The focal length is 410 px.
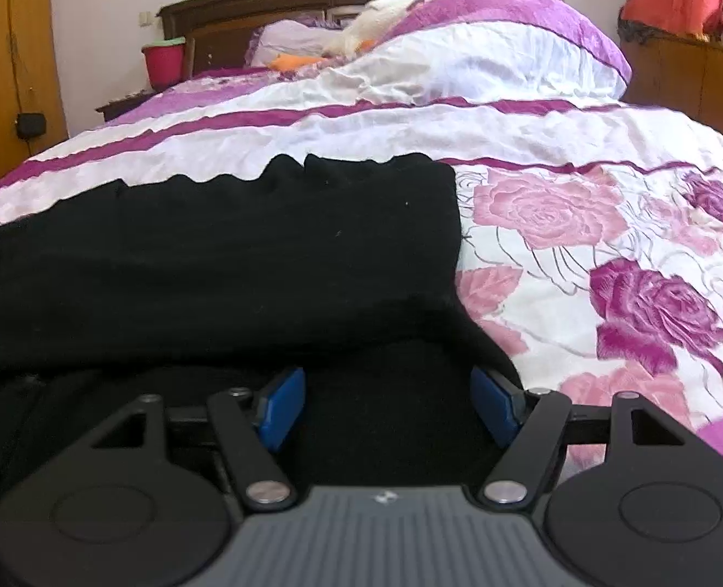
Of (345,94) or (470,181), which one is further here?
(345,94)

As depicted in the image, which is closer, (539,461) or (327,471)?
(539,461)

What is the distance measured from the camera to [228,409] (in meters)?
0.088

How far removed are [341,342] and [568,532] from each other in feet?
0.406

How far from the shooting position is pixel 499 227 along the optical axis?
0.243 m

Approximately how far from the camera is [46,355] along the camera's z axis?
0.159m

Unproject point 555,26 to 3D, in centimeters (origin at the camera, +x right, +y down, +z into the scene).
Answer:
(43.4, -61.2, 70.4)

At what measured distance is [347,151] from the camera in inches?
15.29

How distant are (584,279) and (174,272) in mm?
217

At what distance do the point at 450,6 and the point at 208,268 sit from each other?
1.104m

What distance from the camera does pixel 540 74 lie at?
0.694 metres

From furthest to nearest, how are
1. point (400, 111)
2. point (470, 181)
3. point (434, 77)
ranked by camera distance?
point (434, 77), point (400, 111), point (470, 181)

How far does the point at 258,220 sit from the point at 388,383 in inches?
6.17

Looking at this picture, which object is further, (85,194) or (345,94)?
(345,94)

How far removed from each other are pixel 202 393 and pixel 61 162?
844 mm

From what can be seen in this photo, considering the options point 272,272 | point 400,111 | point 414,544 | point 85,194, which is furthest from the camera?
point 400,111

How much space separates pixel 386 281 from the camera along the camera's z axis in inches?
7.09

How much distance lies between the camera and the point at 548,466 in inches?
2.45

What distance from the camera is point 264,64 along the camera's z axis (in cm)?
166.0

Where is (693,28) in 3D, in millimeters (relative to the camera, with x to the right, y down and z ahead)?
(1508, -1219, 1075)

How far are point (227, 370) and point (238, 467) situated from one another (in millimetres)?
98

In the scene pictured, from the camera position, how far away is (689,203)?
27.5cm

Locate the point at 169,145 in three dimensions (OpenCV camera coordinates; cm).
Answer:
(-26.1, -19.5, 47.8)
